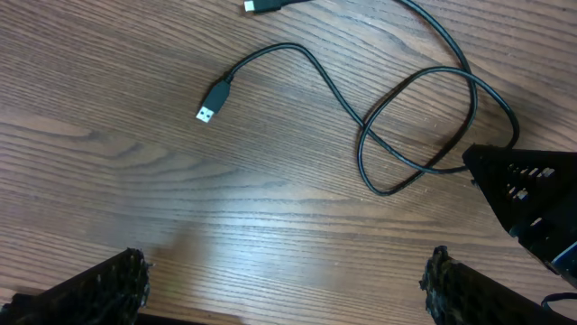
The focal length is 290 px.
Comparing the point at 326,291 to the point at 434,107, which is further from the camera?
the point at 326,291

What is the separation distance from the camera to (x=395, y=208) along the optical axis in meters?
0.313

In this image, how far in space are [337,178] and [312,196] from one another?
3.2 cm

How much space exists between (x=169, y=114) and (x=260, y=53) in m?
0.097

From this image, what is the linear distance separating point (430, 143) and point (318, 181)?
0.117 m

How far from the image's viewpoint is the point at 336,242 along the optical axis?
322 mm

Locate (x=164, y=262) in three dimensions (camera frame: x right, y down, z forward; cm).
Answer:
(-13.5, 10.7, 31.6)

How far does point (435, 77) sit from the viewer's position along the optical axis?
0.878ft

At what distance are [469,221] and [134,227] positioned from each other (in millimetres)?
361

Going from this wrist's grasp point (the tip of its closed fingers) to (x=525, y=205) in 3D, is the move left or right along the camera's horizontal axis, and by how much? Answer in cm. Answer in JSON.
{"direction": "right", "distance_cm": 15.7}

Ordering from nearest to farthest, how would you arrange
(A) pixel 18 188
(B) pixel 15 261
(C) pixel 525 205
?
(C) pixel 525 205
(A) pixel 18 188
(B) pixel 15 261

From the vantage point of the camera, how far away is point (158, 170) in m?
0.280

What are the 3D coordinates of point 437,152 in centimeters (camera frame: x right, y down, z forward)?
(14.9, -1.1, 29.4)

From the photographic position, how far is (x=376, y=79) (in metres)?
0.265

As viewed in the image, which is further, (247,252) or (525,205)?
(247,252)

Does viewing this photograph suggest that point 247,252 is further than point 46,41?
Yes

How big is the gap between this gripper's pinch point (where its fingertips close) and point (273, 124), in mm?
191

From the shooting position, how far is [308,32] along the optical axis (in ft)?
0.812

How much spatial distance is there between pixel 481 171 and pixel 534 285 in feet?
0.823

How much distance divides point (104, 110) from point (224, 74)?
4.43 inches

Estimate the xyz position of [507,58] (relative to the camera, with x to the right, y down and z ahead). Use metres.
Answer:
(0.200, -0.096, 0.266)

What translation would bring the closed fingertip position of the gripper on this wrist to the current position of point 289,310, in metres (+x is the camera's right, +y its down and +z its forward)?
(0.001, 0.143, 0.256)

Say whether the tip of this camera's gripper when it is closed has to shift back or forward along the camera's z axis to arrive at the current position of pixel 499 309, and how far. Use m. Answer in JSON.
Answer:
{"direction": "back", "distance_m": 0.030}

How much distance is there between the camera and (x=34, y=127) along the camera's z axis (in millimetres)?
258

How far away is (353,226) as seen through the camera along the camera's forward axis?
0.317 meters

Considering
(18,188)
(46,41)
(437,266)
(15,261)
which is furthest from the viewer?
(15,261)

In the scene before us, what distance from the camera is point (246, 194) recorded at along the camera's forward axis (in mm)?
295
